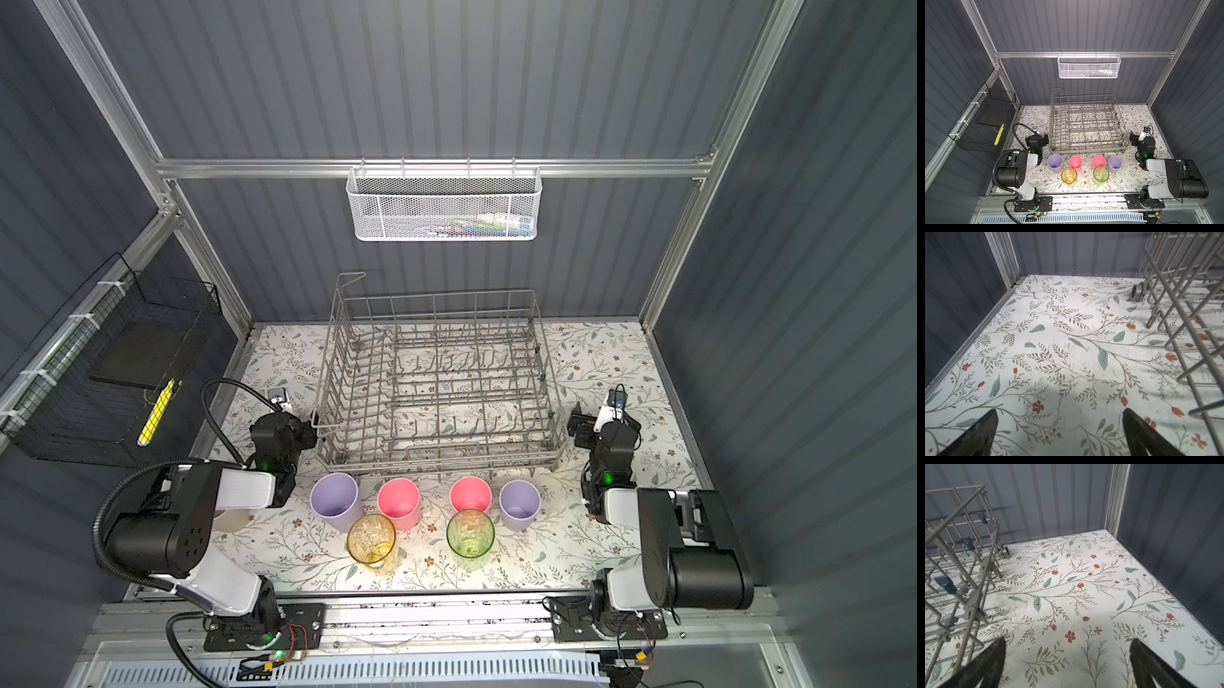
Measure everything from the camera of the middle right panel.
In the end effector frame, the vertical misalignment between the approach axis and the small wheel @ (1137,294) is 6 cm up.
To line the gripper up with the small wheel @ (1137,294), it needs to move 15 cm right.
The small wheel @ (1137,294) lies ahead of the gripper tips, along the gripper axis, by 19 cm.
